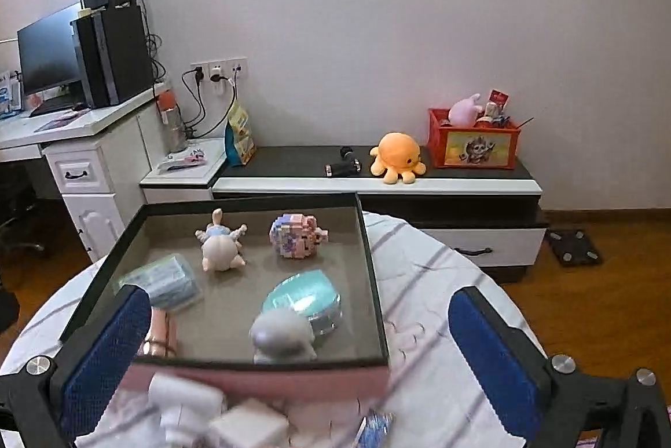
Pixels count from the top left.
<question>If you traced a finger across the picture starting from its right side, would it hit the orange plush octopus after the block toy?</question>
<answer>No</answer>
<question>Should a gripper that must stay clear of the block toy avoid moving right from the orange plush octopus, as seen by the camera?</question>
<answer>No</answer>
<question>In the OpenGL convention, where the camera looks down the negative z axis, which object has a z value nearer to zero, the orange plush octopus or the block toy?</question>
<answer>The block toy</answer>
